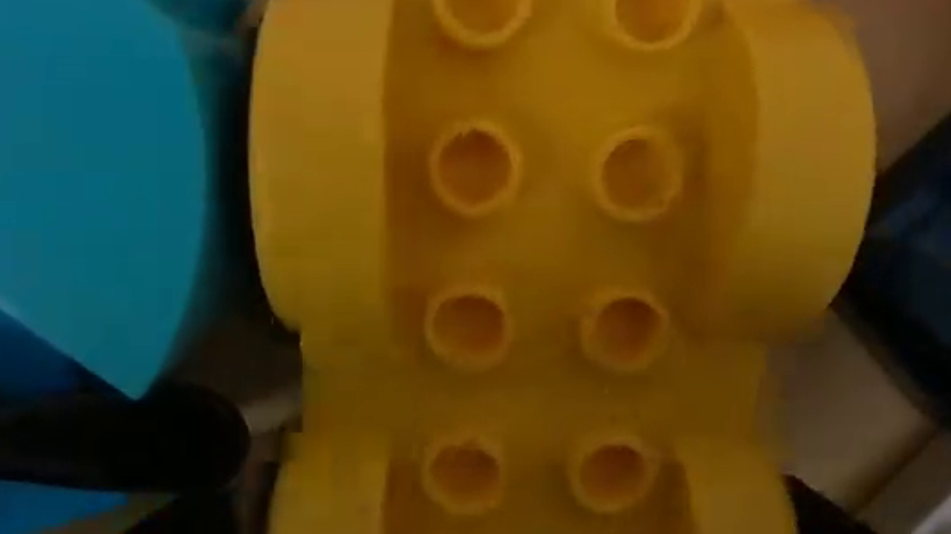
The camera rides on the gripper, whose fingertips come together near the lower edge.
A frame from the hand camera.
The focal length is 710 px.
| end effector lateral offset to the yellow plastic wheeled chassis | right: 0.5 cm |
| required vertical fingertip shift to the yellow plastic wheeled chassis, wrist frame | up: 4.3 cm |
